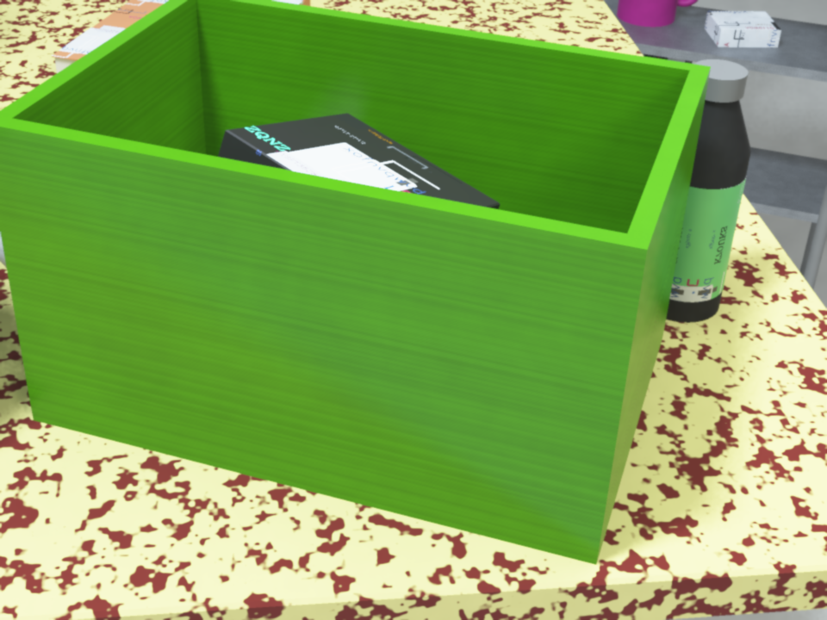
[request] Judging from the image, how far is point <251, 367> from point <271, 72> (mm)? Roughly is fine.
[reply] ~213 mm.
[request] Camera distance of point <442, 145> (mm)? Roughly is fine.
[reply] ~697 mm.
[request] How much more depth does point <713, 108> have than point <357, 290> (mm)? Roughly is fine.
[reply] ~146 mm.
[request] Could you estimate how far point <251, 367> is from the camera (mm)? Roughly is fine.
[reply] ~572 mm.
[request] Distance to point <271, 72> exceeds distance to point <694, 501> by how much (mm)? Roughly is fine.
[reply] ~102 mm.
